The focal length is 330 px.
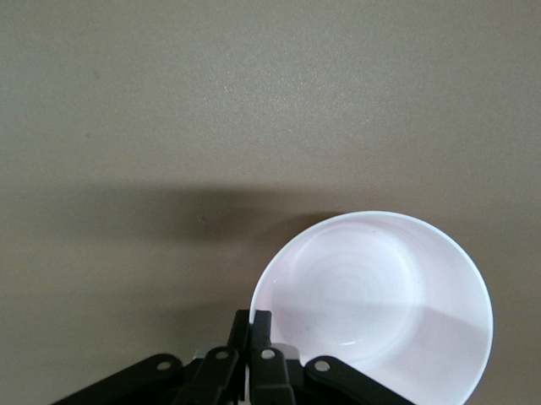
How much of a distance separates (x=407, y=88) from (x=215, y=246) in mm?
131

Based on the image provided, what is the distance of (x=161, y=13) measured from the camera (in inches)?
6.18

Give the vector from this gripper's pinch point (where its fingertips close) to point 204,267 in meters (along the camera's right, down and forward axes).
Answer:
(-0.028, -0.028, 0.017)

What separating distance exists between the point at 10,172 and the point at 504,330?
0.956 ft

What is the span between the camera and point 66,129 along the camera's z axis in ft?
0.544

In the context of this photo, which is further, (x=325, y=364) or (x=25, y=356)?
(x=25, y=356)

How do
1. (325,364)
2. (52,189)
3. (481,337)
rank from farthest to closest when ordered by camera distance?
(52,189) > (481,337) > (325,364)

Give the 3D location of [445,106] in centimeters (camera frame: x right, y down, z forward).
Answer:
(9.0, -5.2, 17.0)

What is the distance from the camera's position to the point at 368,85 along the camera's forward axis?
16.7cm

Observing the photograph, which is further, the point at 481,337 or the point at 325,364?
the point at 481,337

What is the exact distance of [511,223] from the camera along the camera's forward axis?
7.19 inches

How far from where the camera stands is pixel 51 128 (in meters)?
0.165

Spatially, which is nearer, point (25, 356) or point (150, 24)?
point (150, 24)

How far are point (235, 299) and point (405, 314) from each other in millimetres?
95

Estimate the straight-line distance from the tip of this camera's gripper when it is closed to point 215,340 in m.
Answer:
0.038

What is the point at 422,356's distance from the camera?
16.7 centimetres

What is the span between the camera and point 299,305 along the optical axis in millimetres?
182

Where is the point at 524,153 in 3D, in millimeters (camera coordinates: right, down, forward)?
(136, -29, 176)

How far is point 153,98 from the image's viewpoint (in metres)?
0.164

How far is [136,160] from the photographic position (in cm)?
17.0

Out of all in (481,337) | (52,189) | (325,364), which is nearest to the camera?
(325,364)

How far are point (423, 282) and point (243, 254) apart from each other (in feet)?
0.320

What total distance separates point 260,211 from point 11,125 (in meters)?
0.134

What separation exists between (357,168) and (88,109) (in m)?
0.141

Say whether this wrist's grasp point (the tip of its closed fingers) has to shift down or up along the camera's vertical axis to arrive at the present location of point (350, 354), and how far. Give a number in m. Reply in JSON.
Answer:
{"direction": "down", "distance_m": 0.022}

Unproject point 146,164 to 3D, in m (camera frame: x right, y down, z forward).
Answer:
(-0.066, -0.022, 0.170)

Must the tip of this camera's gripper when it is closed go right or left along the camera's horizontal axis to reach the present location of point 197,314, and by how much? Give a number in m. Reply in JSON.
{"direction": "left", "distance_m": 0.033}
